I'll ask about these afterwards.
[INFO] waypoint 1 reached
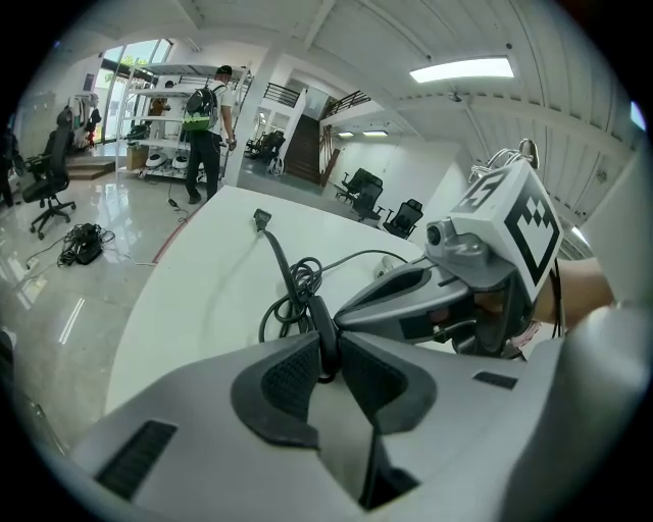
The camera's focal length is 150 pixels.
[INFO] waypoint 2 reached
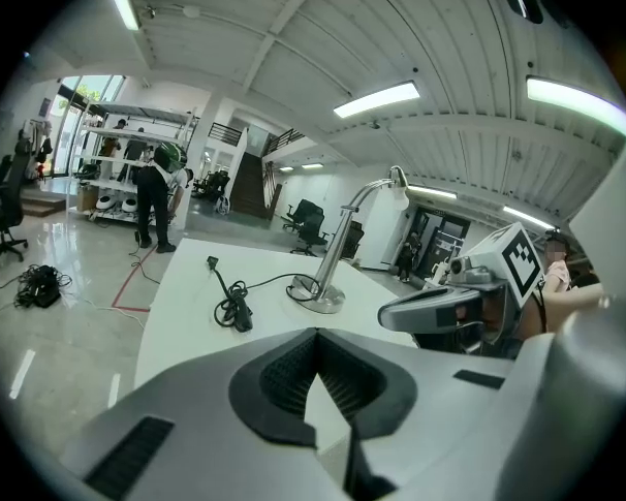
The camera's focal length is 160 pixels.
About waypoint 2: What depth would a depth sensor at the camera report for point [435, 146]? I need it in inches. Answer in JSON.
{"value_in": 80.3}

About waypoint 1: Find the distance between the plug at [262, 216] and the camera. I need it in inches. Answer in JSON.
{"value_in": 9.3}

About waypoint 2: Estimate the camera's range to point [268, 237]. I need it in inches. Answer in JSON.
{"value_in": 135.8}

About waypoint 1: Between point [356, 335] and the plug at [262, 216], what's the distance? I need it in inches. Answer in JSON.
{"value_in": 8.8}

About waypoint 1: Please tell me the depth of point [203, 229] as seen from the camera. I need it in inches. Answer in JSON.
{"value_in": 6.9}

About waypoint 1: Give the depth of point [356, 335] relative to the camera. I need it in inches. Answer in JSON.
{"value_in": 4.1}

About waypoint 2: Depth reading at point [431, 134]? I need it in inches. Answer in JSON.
{"value_in": 72.1}

